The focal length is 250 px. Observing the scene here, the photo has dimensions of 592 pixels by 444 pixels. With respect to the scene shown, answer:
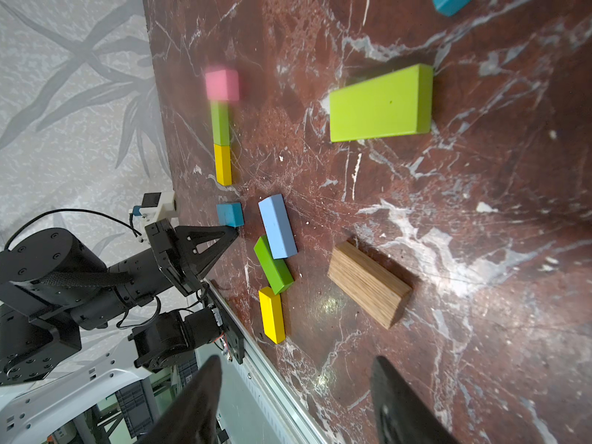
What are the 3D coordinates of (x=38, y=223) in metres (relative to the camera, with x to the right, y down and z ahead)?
(-0.572, 0.003, 0.550)

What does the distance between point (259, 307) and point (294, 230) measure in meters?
0.166

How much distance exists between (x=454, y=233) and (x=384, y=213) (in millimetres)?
44

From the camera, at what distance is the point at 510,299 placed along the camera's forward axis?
0.124 meters

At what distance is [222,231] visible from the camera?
359mm

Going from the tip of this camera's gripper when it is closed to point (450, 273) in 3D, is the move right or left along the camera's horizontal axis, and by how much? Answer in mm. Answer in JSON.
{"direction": "right", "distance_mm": 88}

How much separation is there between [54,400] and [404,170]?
54.7 cm

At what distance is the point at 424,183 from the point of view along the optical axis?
14.5 centimetres

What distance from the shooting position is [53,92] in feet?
1.659

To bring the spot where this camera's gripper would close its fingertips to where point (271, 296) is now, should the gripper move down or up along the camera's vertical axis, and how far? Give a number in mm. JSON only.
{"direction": "down", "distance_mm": 35}

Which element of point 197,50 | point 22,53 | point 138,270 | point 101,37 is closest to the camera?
point 138,270

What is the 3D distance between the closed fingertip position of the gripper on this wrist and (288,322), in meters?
0.222

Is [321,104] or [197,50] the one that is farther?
[197,50]

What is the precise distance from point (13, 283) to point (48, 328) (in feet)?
0.215

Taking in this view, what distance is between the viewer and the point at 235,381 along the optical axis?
550 mm

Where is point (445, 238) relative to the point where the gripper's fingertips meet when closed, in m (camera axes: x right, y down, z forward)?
(0.084, -0.042, 0.047)

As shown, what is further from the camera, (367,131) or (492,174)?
(367,131)

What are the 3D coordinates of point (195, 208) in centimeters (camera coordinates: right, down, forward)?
(-21.2, -2.6, 52.3)

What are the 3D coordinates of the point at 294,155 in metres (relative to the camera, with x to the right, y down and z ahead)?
(-0.002, -0.058, 0.231)

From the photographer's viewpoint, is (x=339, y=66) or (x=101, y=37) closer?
(x=339, y=66)

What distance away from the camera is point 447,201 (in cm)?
13.7

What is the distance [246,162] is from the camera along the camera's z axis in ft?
1.007

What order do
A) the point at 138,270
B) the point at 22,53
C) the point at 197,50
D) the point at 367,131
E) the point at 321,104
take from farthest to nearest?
the point at 22,53 > the point at 197,50 > the point at 138,270 > the point at 321,104 > the point at 367,131

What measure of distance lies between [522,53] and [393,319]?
0.144 metres

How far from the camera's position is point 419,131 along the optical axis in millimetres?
129

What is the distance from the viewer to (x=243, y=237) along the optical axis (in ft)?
1.187

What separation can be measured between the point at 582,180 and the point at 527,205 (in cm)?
1.8
